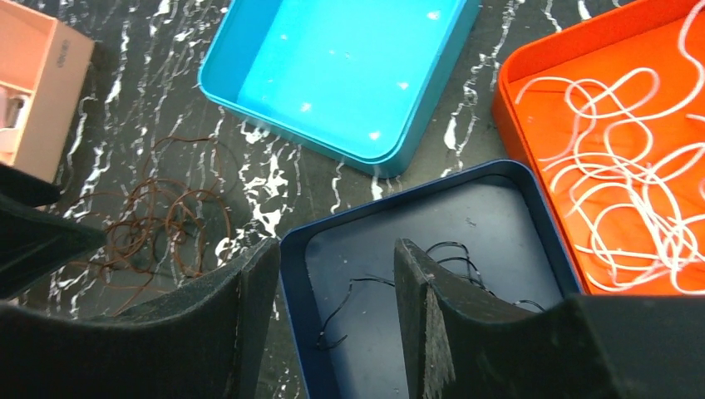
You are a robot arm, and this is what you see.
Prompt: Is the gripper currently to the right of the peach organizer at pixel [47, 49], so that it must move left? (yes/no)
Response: Yes

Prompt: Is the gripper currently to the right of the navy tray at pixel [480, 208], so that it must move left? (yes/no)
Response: No

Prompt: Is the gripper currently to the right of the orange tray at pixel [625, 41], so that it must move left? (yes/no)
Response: No

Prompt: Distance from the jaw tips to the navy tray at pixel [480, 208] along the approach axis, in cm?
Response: 9.2 centimetres

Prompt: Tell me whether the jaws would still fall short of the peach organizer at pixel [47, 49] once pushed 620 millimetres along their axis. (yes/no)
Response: No

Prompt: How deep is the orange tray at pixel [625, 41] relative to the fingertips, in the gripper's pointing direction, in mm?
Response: 177 millimetres

